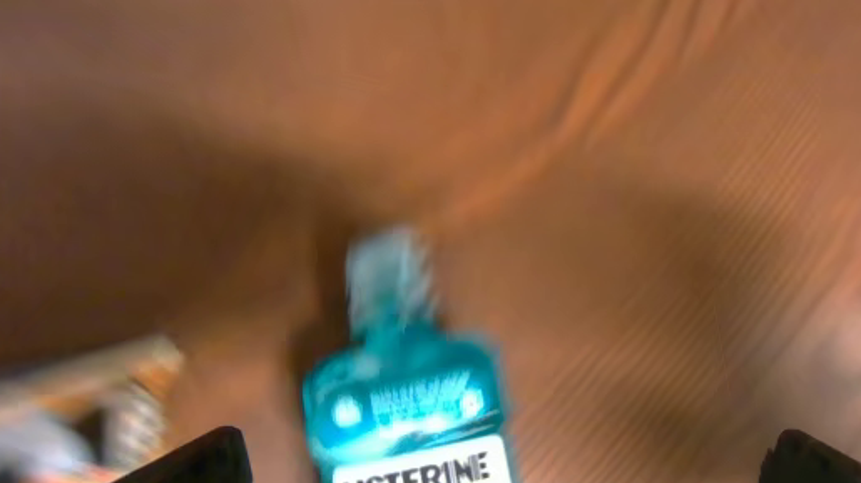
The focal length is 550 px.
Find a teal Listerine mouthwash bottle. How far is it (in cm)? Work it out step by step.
Location: (405, 401)
Opposite edges: (306, 421), (503, 391)
Span in pixels = sqrt((503 - 306)**2 + (421 - 391)**2) = 199 px
True span ~ 7.0 cm
Distance from the camera = focal length * true span / span in pixels = 550 * 7.0 / 199 = 19.3 cm
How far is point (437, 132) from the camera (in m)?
0.27
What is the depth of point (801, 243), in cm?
34.4
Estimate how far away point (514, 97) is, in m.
0.29
